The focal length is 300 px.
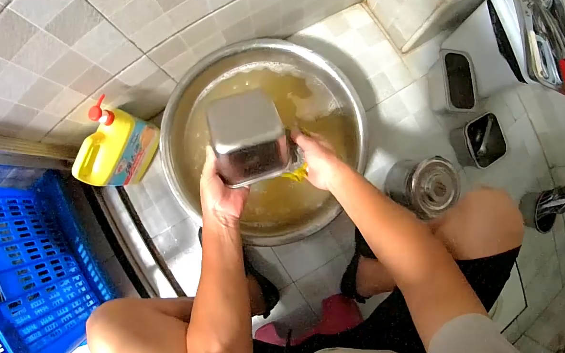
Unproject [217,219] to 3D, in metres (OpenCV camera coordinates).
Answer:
(-0.109, 0.073, 0.486)

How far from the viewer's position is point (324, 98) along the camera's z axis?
675 millimetres

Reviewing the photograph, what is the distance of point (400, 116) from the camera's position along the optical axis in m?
0.759

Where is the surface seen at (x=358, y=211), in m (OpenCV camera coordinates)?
(0.117, 0.054, 0.442)

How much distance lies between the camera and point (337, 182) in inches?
18.55

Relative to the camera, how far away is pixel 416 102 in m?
0.760

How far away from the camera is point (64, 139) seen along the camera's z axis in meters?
0.553

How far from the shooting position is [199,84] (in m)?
0.685

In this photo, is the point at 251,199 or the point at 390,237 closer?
the point at 390,237

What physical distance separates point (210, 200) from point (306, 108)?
33.0 cm

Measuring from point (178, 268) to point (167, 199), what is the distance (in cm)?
20.0

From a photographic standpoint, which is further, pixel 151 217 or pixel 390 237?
pixel 151 217

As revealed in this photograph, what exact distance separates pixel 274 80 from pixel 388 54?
1.167ft

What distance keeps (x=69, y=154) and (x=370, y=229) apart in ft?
2.398

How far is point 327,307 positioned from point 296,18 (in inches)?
30.94

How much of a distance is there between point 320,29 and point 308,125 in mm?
317

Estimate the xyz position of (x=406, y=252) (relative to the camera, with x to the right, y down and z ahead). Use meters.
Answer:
(0.161, 0.100, 0.351)

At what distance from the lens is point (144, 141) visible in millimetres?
662

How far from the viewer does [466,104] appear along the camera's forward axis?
25.14 inches

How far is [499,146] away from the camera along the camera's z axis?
65.6 centimetres
